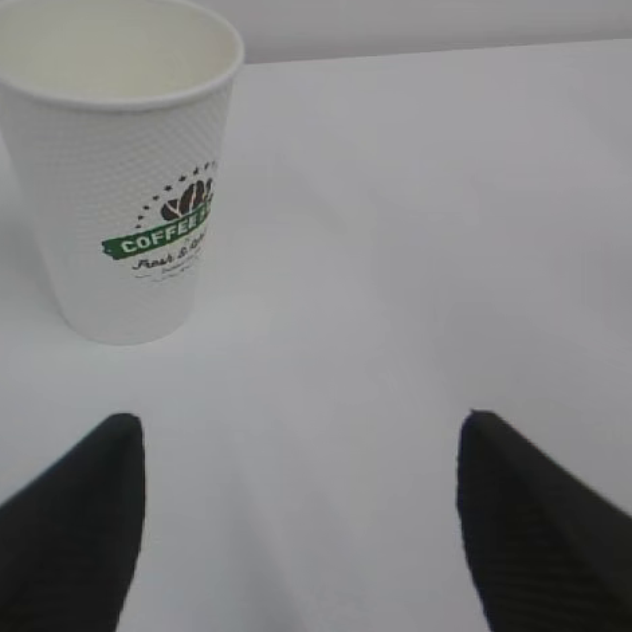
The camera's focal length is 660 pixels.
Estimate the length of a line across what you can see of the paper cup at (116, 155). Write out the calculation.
True size: about 7.0 cm
Edges: (22, 190), (224, 117)
Size in pixels = sqrt((224 - 22)^2 + (190 - 117)^2) = 215 px
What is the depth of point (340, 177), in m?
0.379
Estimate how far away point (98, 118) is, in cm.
18.2
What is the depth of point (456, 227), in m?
0.355
